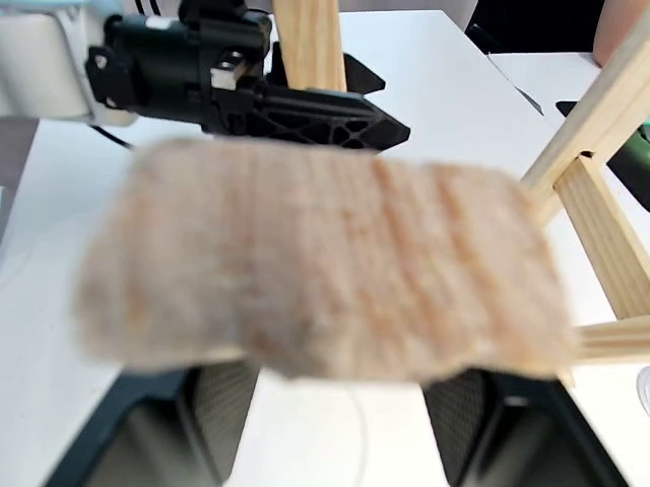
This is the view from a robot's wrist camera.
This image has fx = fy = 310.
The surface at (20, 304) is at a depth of 26.1 cm.
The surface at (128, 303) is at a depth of 5.8 cm.
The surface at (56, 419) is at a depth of 22.0 cm.
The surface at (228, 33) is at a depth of 13.5 cm.
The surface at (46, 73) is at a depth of 13.8 cm.
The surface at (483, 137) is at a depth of 41.6 cm.
